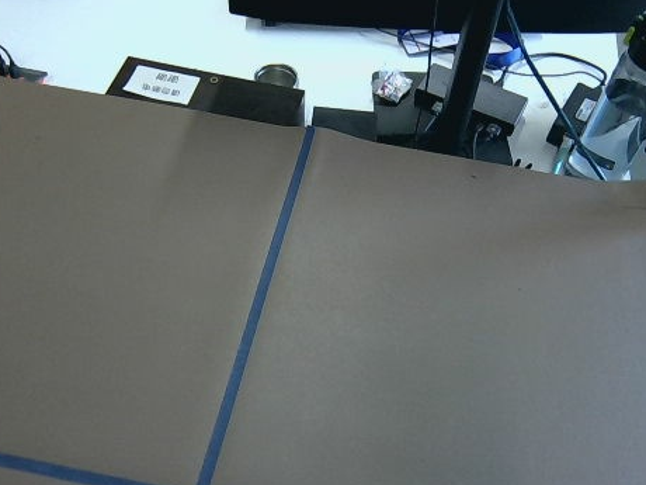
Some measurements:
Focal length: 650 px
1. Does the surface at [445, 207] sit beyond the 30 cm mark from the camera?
Yes
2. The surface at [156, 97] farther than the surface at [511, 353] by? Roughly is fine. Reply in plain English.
The camera's distance to the surface at [156, 97] is greater than its distance to the surface at [511, 353] by 22 cm.
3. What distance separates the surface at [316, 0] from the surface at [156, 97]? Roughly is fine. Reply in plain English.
The straight-line distance between the surface at [316, 0] and the surface at [156, 97] is 22 cm.
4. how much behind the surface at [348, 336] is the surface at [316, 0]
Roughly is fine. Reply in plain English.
The surface at [316, 0] sits deeper in the scene than the surface at [348, 336], by 19 cm.
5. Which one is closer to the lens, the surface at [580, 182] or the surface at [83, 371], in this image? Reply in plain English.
From the camera's viewpoint, the closer of the surface at [580, 182] and the surface at [83, 371] is the surface at [83, 371].
